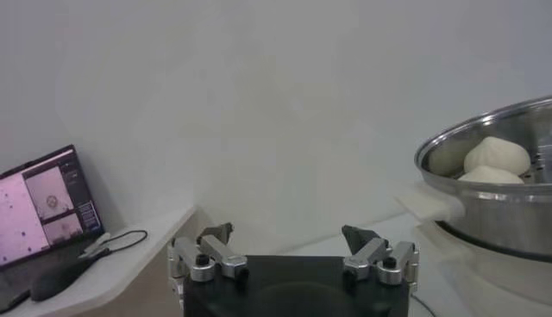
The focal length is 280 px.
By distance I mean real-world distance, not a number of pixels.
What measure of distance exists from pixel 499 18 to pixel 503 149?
13.70 inches

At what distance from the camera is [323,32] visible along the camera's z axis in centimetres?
62.6

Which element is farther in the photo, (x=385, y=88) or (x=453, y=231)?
(x=385, y=88)

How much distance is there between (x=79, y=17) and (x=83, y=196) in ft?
1.434

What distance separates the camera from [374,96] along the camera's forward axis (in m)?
0.645

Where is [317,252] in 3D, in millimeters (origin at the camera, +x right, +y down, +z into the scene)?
(97, 223, 677)

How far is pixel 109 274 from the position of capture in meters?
0.471

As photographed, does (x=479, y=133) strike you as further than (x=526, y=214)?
Yes

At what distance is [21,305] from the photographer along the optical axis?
48.3cm

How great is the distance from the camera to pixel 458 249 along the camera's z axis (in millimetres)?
320

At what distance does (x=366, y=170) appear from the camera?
68.1 centimetres

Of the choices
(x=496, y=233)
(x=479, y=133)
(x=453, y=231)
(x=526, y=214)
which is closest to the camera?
(x=526, y=214)

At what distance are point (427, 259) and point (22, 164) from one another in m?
1.002

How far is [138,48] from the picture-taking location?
66.9 centimetres

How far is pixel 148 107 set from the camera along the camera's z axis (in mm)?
695

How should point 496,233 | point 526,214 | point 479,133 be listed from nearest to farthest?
1. point 526,214
2. point 496,233
3. point 479,133

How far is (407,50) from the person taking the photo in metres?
0.615

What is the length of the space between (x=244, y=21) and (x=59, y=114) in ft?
1.732

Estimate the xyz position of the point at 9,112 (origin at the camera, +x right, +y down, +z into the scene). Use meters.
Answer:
(-0.694, -0.122, 0.730)

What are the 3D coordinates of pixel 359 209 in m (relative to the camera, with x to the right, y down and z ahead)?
(0.202, 0.124, 0.700)

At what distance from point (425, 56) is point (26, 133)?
100.2 centimetres

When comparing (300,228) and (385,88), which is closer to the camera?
(385,88)

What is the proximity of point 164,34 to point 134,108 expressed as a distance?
7.61 inches
